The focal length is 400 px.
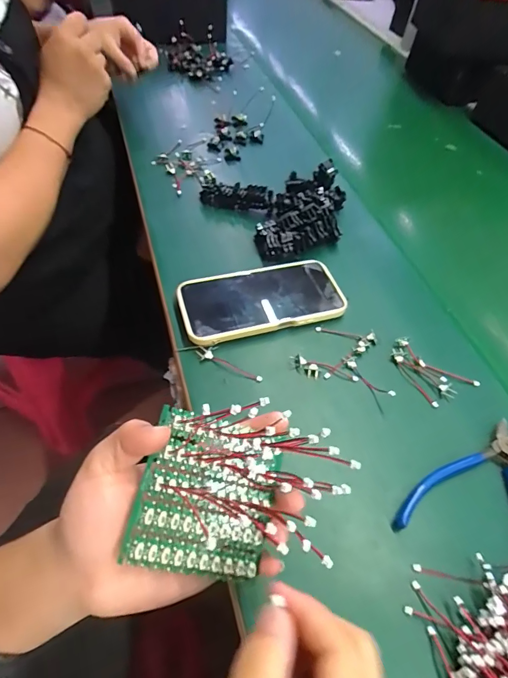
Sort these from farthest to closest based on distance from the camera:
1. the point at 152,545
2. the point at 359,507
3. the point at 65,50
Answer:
1. the point at 65,50
2. the point at 359,507
3. the point at 152,545

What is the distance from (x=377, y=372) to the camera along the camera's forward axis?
1.277 feet

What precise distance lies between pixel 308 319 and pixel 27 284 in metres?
0.393

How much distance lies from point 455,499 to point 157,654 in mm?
438

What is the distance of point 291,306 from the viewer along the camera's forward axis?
413 mm

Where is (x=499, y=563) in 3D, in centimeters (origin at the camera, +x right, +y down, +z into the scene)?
(18.2, 16.6, 29.4)

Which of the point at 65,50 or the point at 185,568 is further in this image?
the point at 65,50

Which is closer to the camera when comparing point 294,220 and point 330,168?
point 294,220

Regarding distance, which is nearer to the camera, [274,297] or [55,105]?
[274,297]

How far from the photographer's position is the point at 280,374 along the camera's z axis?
15.07 inches

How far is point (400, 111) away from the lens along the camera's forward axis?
1056 mm

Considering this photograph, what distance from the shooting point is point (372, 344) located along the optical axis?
409 millimetres

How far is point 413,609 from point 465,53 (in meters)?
0.994

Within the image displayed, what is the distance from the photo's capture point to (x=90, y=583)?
8.62 inches

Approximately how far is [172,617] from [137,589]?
15.14 inches

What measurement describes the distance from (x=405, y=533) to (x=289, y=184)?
435 millimetres

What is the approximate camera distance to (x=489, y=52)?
0.764 meters

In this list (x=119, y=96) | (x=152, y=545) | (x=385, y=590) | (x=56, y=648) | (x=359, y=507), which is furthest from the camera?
(x=119, y=96)

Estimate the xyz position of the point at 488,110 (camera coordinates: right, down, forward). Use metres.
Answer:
(0.475, -0.463, 0.807)

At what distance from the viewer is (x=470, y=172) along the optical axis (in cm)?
70.3

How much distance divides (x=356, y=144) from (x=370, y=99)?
114 millimetres

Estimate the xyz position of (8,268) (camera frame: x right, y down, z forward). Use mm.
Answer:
(-276, -80, 448)

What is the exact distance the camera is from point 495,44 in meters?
0.751
